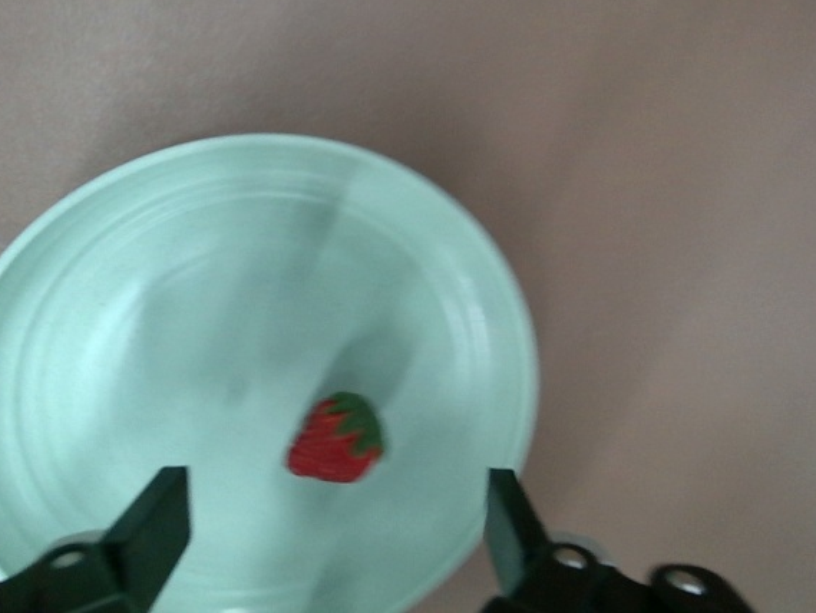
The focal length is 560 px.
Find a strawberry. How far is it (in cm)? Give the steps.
Pixel: (334, 441)
Edge pixels: (320, 480), (364, 398)
Apparent span = √((364 - 320)² + (480 - 398)²) = 93 px
True span ≈ 3.4 cm
Depth = focal length · true span / apparent span = 560 · 3.4 / 93 = 20.5 cm
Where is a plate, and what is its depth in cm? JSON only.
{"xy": [39, 299], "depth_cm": 17.6}
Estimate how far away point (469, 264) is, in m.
0.202
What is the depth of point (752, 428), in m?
0.281
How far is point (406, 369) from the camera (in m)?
0.217
